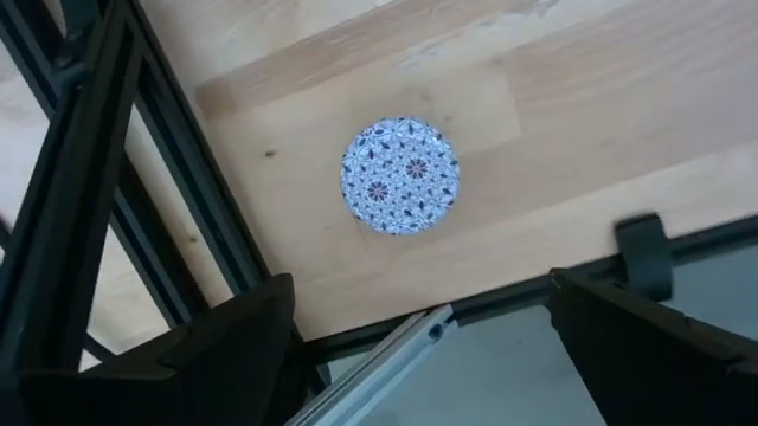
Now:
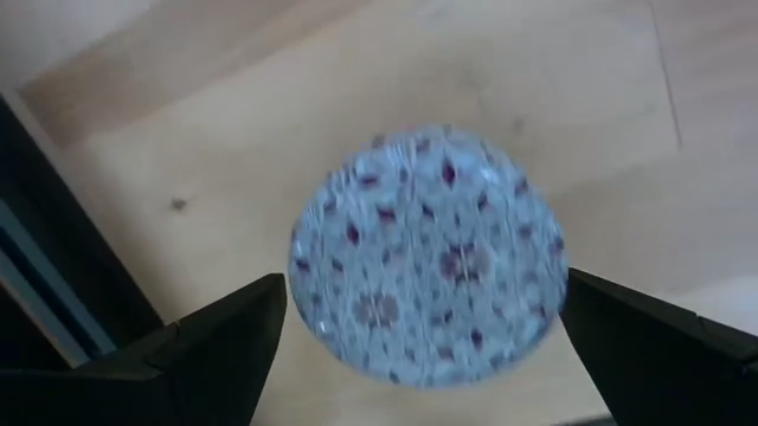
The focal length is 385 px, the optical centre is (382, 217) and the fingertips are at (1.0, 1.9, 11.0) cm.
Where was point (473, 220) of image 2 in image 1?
[420, 149]
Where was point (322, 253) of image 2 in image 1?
[357, 163]
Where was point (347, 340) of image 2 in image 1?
[364, 206]
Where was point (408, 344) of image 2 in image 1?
[391, 209]
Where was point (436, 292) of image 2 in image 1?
[404, 183]
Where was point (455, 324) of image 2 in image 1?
[412, 198]
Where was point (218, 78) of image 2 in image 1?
[301, 88]
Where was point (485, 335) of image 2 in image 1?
[425, 203]
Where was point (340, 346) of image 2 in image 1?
[360, 210]
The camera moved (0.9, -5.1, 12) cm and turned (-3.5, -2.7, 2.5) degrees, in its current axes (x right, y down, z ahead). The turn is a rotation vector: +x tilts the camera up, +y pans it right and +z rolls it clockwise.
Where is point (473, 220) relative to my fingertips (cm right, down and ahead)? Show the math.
Match in image 1: (420, 149)
Lens distortion: small
Without the rotation = (420, 149) rotated by (3.5, 2.7, -2.5) degrees = (435, 122)
Disparity in y = 122 − 220 = -98 px
Pixels from centre = 122 − 217 = -95 px
Depth = (focal length × move down − pixels from centre × move ahead) / disparity = (385 × (-5.1) − (-95) × 12) / (-98) = (-1963.5 − (-1140)) / (-98) = -823.5 / (-98) = 8.4 cm
Right of the camera = (x − centre x) × depth / focal length = (473 − 382) × 8.4 / 385 = 2.0 cm
Down from the camera = (y − centre y) × depth / focal length = (220 − 217) × 8.4 / 385 = 0.1 cm
Offset = (right, down, depth) − fingertips = (2.0, 0.1, 8.4) − (1.0, 1.9, 11.0) = (1.0, -1.8, -2.6) cm
Between the fingers? no
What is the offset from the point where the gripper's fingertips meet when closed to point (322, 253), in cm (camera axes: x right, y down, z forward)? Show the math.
Match in image 1: (357, 163)
Lens distortion: small
Without the rotation = (357, 163) rotated by (3.5, 2.7, -2.5) degrees = (372, 140)
Disparity in y = 140 − 253 = -113 px
Pixels from centre = 140 − 217 = -77 px
Depth = (focal length × move down − pixels from centre × move ahead) / disparity = (385 × (-5.1) − (-77) × 12) / (-113) = (-1963.5 − (-924)) / (-113) = -1039.5 / (-113) = 9.2 cm
Right of the camera = (x − centre x) × depth / focal length = (322 − 382) × 9.2 / 385 = -1.4 cm
Down from the camera = (y − centre y) × depth / focal length = (253 − 217) × 9.2 / 385 = 0.9 cm
Offset = (right, down, depth) − fingertips = (-1.4, 0.9, 9.2) − (1.0, 1.9, 11.0) = (-2.4, -1.0, -1.8) cm
Between the fingers? maybe
